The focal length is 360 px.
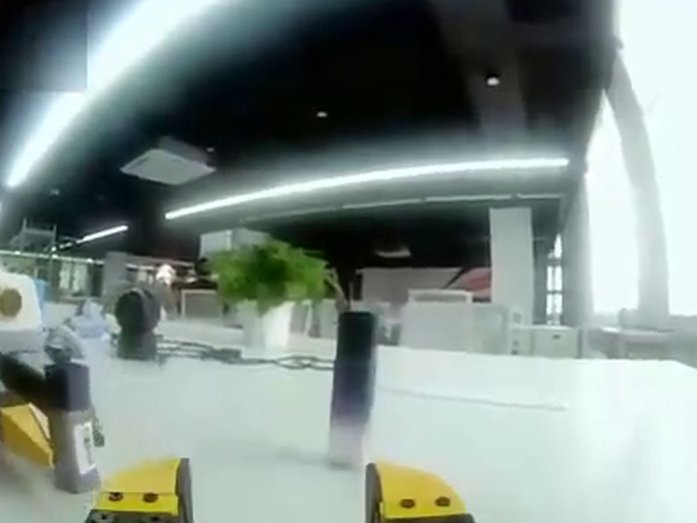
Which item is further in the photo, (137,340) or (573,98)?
(573,98)

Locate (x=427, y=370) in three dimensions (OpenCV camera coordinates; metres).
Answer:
(0.170, 0.220, 0.717)

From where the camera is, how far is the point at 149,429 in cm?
27.3

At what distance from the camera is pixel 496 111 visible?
111.52 inches

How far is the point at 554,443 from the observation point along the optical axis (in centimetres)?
29.0

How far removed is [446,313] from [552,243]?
13.493 feet

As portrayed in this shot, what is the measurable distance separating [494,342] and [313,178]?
3.284 m

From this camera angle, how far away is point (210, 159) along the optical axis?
12.103 feet

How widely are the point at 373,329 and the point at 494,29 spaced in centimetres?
250.3

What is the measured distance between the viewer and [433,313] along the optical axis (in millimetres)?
1512

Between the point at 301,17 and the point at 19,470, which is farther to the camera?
the point at 301,17

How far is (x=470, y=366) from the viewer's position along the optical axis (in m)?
0.779

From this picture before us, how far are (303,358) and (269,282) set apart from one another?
0.249 m

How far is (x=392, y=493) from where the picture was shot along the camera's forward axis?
0.260 ft

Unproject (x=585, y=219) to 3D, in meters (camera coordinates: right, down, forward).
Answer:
(2.717, -0.522, 3.473)

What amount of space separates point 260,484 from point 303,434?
0.361ft

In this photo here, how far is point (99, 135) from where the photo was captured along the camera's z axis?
9.715ft

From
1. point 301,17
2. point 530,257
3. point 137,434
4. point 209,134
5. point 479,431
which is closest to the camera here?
point 137,434

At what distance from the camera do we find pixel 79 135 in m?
2.854

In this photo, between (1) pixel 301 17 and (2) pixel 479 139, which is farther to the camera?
(2) pixel 479 139

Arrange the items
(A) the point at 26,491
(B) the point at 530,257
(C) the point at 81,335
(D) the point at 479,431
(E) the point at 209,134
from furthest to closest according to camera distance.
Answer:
(B) the point at 530,257 → (E) the point at 209,134 → (C) the point at 81,335 → (D) the point at 479,431 → (A) the point at 26,491

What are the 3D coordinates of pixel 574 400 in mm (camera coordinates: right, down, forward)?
(355, 198, 445)

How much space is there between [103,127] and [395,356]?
3.557m
